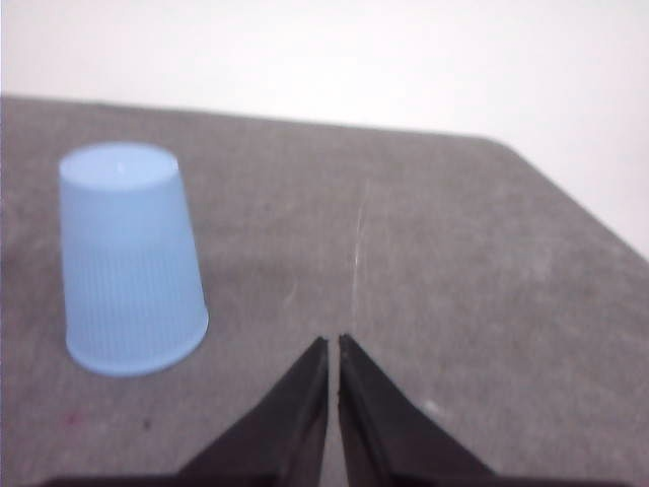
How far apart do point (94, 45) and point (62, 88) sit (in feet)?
0.272

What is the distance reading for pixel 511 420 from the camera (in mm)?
266

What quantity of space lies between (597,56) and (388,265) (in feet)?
1.645

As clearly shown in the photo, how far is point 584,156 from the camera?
2.370ft

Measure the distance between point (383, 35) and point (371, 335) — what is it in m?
0.474

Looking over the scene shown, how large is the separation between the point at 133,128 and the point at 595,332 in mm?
555

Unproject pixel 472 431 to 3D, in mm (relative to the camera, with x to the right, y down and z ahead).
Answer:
(77, 105, 256)

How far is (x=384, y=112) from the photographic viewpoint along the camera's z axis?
0.688 meters

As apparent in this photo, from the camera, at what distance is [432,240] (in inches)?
17.12

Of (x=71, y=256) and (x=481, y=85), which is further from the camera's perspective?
(x=481, y=85)

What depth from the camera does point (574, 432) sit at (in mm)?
264

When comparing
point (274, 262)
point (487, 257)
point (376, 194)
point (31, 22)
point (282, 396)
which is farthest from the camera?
point (31, 22)

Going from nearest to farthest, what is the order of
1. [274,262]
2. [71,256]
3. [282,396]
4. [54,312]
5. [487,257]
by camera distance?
1. [282,396]
2. [71,256]
3. [54,312]
4. [274,262]
5. [487,257]

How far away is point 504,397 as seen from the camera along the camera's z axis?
0.919 ft

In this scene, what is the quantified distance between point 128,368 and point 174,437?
0.173ft

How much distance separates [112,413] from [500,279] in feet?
0.997

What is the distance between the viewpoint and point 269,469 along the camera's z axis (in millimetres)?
68

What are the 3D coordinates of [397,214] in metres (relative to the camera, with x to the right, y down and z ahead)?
(0.066, -0.029, 0.472)

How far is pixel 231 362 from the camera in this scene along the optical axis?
27.8cm

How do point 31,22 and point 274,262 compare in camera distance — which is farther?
point 31,22

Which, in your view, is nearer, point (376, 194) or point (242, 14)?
point (376, 194)

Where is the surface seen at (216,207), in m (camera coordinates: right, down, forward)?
(-0.112, -0.033, 0.439)

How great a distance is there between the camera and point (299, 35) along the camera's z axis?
0.628 m
